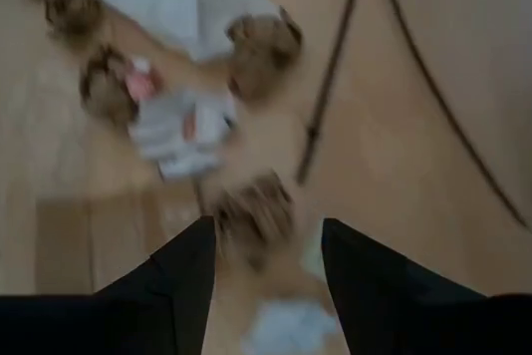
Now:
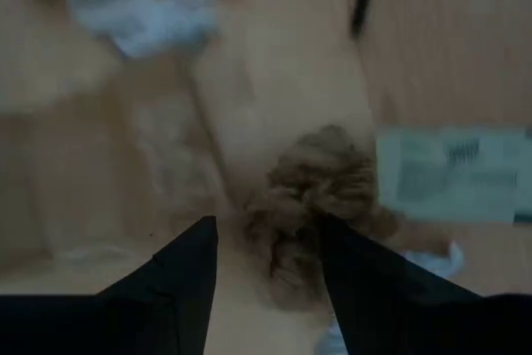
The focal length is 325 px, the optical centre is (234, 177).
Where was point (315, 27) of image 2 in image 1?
[275, 172]
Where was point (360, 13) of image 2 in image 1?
[301, 168]
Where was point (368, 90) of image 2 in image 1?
[303, 213]
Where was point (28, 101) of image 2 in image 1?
[97, 193]
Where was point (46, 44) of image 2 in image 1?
[115, 160]
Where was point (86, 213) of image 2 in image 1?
[120, 269]
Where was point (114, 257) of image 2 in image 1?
hidden
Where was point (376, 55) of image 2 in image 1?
[309, 193]
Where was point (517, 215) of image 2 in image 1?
hidden
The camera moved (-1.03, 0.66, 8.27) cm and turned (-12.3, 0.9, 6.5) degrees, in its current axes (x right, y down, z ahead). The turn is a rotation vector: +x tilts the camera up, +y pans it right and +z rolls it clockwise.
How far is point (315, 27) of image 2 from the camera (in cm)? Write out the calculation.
In image 1: (275, 172)
Lens distortion: small
Without the rotation = (275, 172) rotated by (12.3, -0.9, -6.5) degrees = (266, 97)
Parallax in y = 97 - 27 = 70 px
Pixels from centre = 97 - 177 = -80 px
Depth = (focal length · move down - pixels from centre · move ahead) / parallax = (325 · 0.66 - (-80) · 8.27) / 70 = (214.5 - (-661.6)) / 70 = 876.1 / 70 = 12.5 cm
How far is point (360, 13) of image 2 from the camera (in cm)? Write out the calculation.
In image 1: (301, 168)
Lens distortion: small
Without the rotation = (301, 168) rotated by (12.3, -0.9, -6.5) degrees = (292, 89)
Parallax in y = 89 - 13 = 76 px
Pixels from centre = 89 - 177 = -88 px
Depth = (focal length · move down - pixels from centre · move ahead) / parallax = (325 · 0.66 - (-88) · 8.27) / 76 = (214.5 - (-727.76)) / 76 = 942.26 / 76 = 12.4 cm
